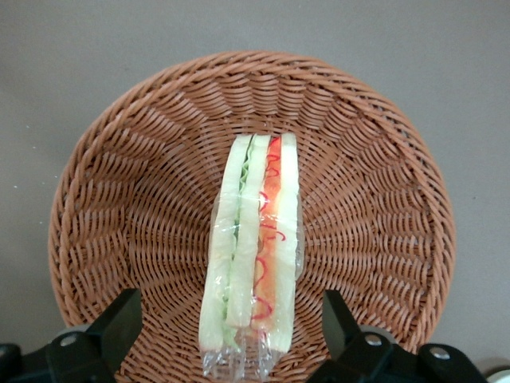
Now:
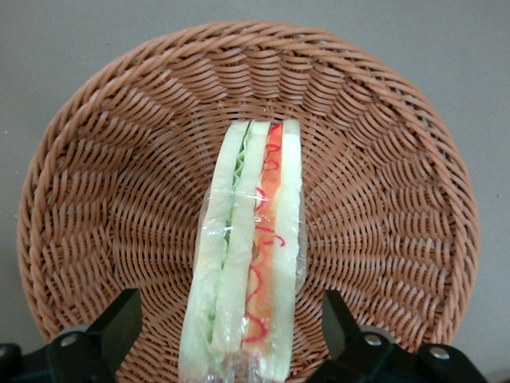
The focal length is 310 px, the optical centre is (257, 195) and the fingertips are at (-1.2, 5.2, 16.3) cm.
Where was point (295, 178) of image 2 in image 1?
[293, 183]
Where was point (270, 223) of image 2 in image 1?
[272, 221]
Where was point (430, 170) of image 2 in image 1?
[410, 175]
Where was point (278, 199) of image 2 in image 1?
[279, 201]
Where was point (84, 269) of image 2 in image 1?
[104, 269]
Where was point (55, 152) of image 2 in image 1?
[84, 163]
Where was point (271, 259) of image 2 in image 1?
[274, 251]
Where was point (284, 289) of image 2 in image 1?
[286, 275]
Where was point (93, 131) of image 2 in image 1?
[116, 145]
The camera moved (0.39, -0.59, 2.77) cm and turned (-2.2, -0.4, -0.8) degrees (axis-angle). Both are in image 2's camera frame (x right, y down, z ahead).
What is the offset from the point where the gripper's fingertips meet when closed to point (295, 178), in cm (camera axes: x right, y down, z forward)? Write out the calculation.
Match in image 1: (293, 183)
Lens distortion: small
Without the rotation = (293, 183) rotated by (2.2, 0.4, 0.8) degrees = (296, 172)
Shift in y = 172 - 178 = -6 px, too small to triangulate
Depth by eye ≈ 17.4 cm
Right of the camera = (x - centre x) · depth / focal length = (295 - 257) · 17.4 / 310 = 2.1 cm
Down from the camera = (y - centre y) · depth / focal length = (178 - 195) · 17.4 / 310 = -1.0 cm
Offset = (right, down, depth) - fingertips = (2.1, -1.0, 17.4) - (-1.2, 5.2, 16.3) = (3.3, -6.2, 1.1) cm
Between the fingers? no
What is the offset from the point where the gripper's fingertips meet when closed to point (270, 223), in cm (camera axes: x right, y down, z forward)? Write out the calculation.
Match in image 1: (272, 221)
Lens distortion: small
Without the rotation = (272, 221) rotated by (2.2, 0.4, 0.8) degrees = (274, 209)
Shift in y = 209 - 223 = -14 px
Pixels from centre = 209 - 195 = 14 px
Depth = (focal length · move down - pixels from centre · move ahead) / shift = (310 · (-0.59) - 14 · 2.77) / (-14) = (-182.9 - 38.78) / (-14) = -221.68 / (-14) = 15.8 cm
Right of the camera = (x - centre x) · depth / focal length = (270 - 257) · 15.8 / 310 = 0.7 cm
Down from the camera = (y - centre y) · depth / focal length = (223 - 195) · 15.8 / 310 = 1.4 cm
Offset = (right, down, depth) - fingertips = (0.7, 1.4, 15.8) - (-1.2, 5.2, 16.3) = (1.9, -3.8, -0.5) cm
Between the fingers? no
